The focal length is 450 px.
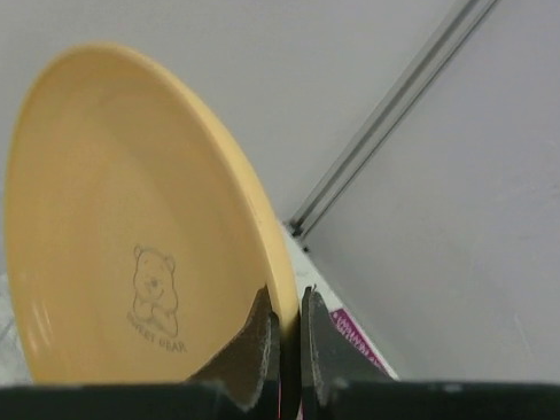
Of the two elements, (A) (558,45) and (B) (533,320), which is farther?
(B) (533,320)

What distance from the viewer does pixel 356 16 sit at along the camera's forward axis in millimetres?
416

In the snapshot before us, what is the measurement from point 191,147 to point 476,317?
50.2 centimetres

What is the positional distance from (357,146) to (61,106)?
18.25 inches

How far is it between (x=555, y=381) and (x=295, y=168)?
0.402 m

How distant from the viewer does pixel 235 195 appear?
12.2cm

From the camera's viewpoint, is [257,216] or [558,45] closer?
[257,216]

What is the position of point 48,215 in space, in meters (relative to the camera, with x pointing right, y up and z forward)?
(-0.115, -0.003, 0.227)

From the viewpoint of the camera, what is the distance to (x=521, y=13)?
47.7 centimetres

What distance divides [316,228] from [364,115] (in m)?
0.198

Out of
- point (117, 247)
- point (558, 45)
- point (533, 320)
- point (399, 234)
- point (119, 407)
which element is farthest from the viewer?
point (399, 234)

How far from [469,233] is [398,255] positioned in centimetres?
10.3

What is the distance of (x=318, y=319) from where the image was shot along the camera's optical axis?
110 mm

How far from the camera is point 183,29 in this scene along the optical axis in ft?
1.033

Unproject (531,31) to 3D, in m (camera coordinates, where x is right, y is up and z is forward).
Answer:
(0.268, 0.190, 0.474)

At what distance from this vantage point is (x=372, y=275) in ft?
2.106

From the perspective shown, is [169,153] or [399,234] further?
[399,234]

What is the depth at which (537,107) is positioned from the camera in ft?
1.570

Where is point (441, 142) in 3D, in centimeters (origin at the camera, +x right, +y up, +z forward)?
(20.0, 8.3, 55.3)

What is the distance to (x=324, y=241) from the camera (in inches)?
27.22

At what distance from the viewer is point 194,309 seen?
181mm

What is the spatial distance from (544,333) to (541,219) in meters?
0.134

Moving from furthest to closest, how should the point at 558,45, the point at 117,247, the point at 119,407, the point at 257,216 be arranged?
the point at 558,45, the point at 117,247, the point at 257,216, the point at 119,407
